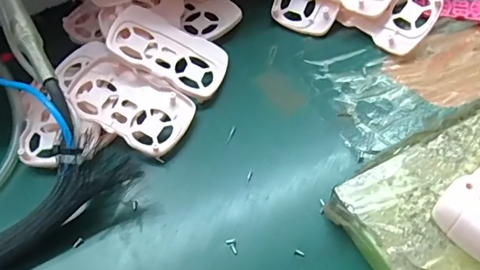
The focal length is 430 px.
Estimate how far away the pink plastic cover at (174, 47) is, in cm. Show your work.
Edge pixels: (112, 22), (222, 82)
Actual span ≈ 9.7 cm
Span in pixels = √((222 − 112)² + (82 − 22)²) = 125 px
Depth = focal length × actual span ÷ span in pixels = 430 × 9.7 ÷ 125 = 33.4 cm
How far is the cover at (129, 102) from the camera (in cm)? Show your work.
Edge pixels: (77, 72), (183, 137)
Actual span ≈ 9.2 cm
Span in pixels = √((183 − 77)² + (137 − 72)²) = 124 px
Depth = focal length × actual span ÷ span in pixels = 430 × 9.2 ÷ 124 = 31.9 cm
